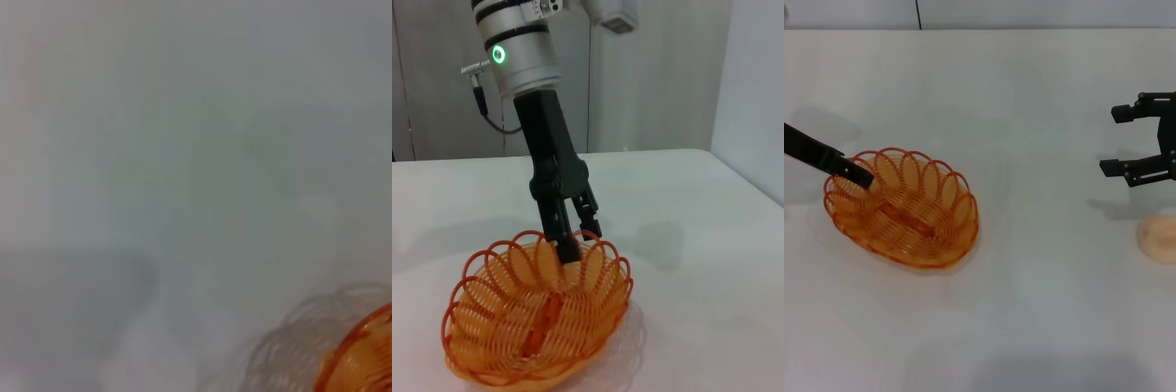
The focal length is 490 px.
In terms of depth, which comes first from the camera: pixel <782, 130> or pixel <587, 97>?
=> I'd say pixel <782, 130>.
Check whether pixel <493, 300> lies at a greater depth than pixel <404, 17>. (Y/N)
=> N
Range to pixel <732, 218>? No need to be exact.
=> Close to 26 inches.
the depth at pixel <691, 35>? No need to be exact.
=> Roughly 46 inches from the viewpoint.
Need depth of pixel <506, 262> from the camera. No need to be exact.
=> That's 18 inches.
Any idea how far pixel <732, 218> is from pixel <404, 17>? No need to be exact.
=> It's about 59 inches.
